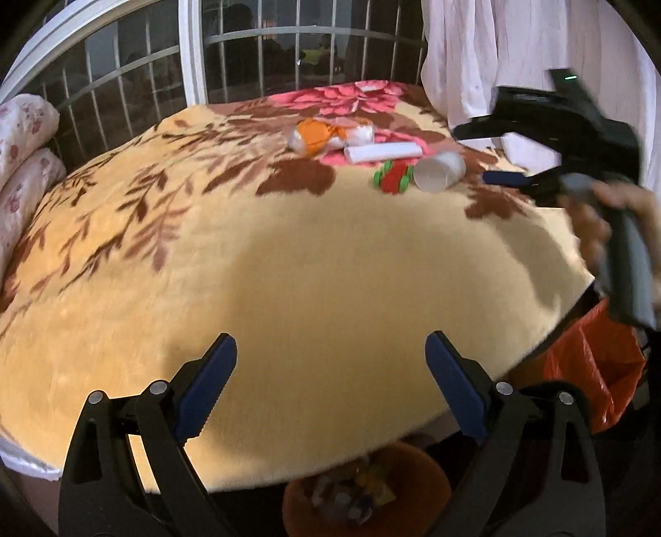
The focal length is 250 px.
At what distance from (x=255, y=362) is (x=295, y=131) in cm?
29.1

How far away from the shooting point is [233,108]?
505 millimetres

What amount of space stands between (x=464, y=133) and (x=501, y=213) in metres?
0.105

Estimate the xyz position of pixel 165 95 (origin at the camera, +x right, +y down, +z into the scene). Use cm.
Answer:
(-48.6, -50.5, 49.2)

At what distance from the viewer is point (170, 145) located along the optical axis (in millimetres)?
371

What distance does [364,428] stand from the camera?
11.2cm

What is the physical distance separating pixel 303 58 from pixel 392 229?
0.701 m

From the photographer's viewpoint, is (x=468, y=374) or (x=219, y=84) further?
(x=219, y=84)

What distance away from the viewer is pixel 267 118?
450 mm

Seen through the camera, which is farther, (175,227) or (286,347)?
(175,227)

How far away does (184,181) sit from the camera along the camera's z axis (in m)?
0.284

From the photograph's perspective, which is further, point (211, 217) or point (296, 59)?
point (296, 59)

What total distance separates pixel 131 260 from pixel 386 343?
23.9cm

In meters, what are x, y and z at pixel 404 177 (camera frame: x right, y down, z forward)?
(0.086, -0.108, 0.283)

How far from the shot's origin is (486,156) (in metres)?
0.410

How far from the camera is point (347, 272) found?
0.579 ft

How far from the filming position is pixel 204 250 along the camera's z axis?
0.197m

